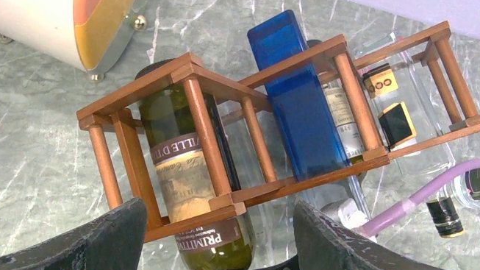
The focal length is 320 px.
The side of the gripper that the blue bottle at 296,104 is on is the right.
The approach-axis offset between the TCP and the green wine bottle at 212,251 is three centimetres.
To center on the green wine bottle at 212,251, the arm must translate left.
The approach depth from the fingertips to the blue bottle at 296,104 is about twenty centimetres.
